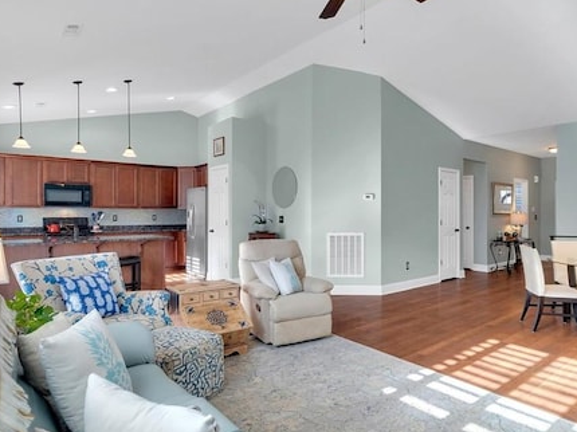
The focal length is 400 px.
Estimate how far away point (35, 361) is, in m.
1.444
